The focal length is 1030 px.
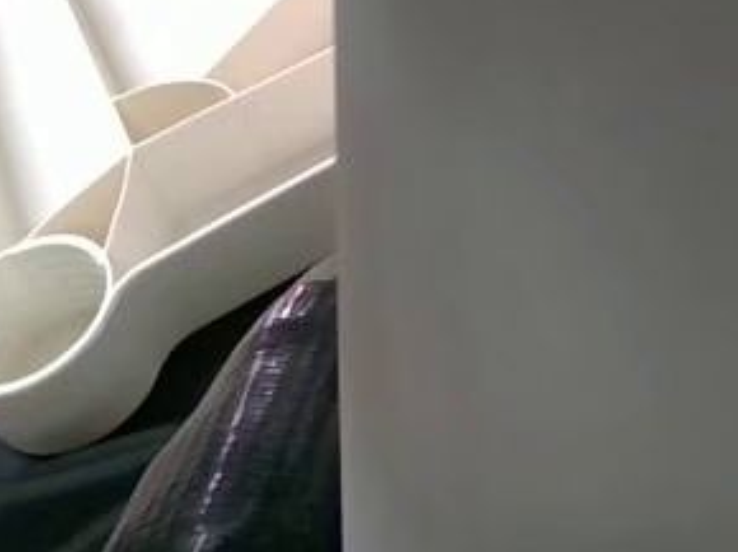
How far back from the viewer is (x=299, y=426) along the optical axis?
0.066 meters

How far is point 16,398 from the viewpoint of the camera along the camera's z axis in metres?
0.270

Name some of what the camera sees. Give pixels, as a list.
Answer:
- round corner socket (21, 331)

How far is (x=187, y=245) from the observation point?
10.79 inches

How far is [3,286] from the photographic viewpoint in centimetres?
29.5

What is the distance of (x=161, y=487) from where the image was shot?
65mm

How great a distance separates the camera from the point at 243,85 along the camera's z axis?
1.051 ft

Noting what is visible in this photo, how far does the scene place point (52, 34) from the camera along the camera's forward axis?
1.317 feet

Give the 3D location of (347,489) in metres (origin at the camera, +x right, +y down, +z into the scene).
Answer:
(-0.001, 0.012, 0.060)

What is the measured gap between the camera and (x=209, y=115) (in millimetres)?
296
